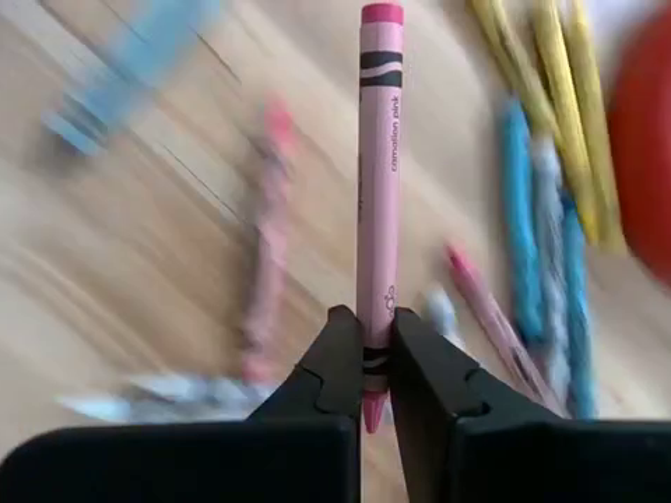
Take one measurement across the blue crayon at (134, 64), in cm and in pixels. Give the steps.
Physical size ≈ 1.9 cm
Edges: (111, 44), (157, 84)
Size in pixels = sqrt((157 - 111)^2 + (84 - 44)^2) = 61 px
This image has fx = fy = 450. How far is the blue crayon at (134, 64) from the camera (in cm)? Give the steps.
Depth = focal length * physical size / size in pixels = 450 * 1.9 / 61 = 14.0 cm
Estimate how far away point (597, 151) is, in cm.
16.6
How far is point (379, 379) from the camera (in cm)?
9.3
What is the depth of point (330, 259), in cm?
15.9
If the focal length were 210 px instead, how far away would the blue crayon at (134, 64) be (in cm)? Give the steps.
Depth = focal length * physical size / size in pixels = 210 * 1.9 / 61 = 6.5 cm
